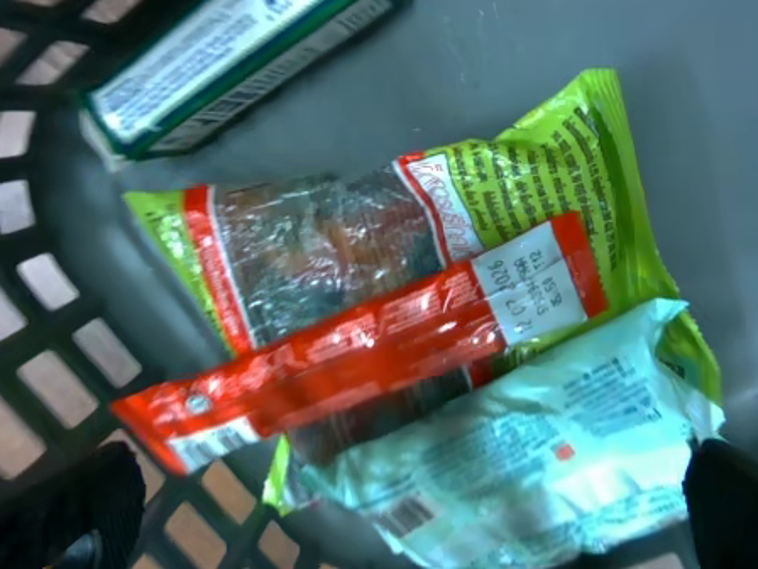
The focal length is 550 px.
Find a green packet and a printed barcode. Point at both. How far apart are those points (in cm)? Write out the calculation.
Green packet: pixel (283, 251), depth ≈ 16.9 cm
Printed barcode: pixel (406, 517), depth ≈ 17.6 cm
Gap across the image ≈ 9.3 cm
Depth gap = 17.6 − 16.9 = 0.7 cm
Straight-line distance = √(gap across the image² + depth gap²) = √(9.3² + 0.7²) = 9.3 cm
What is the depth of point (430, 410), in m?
0.176
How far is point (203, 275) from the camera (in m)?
0.172
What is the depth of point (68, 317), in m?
0.191
